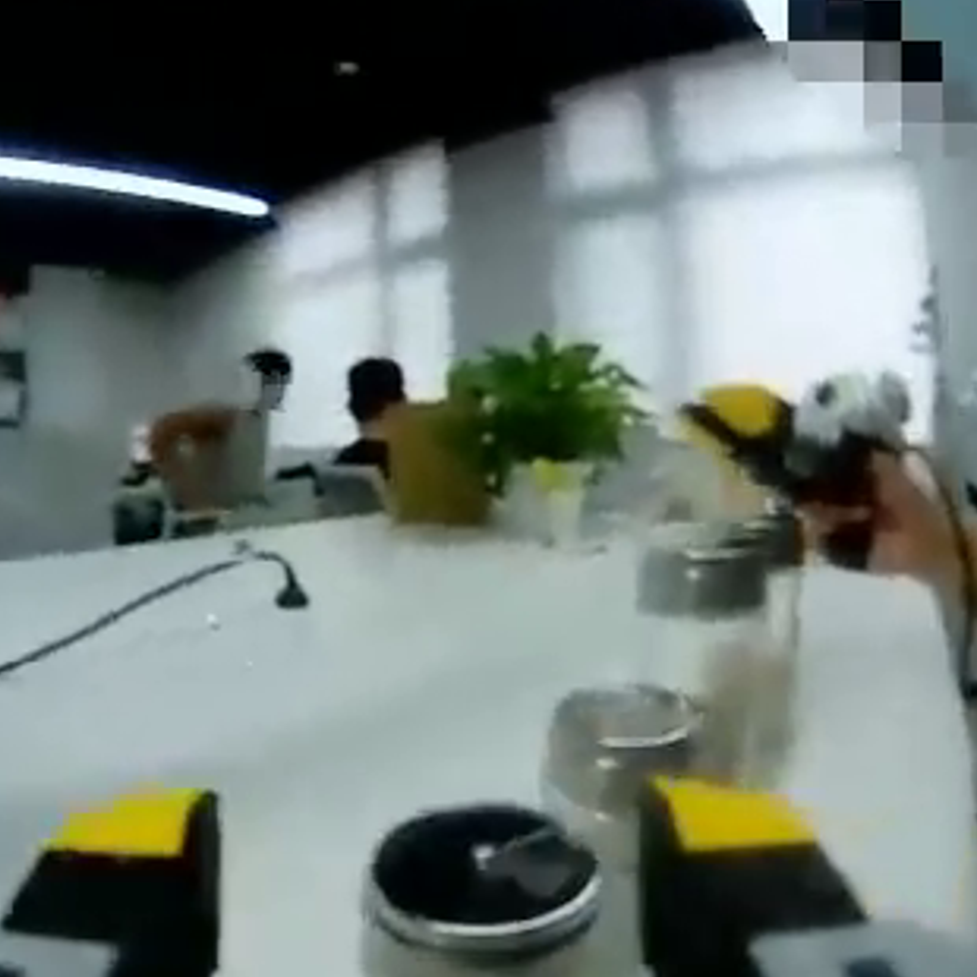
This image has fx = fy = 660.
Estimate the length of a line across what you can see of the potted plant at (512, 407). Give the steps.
Real size: about 34.7 cm
Opposite edges: (452, 370), (605, 464)
Apparent size = sqrt((605 - 452)^2 + (464 - 370)^2) = 180 px
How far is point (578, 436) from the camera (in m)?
1.155
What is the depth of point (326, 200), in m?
4.084
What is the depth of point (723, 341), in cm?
250.7
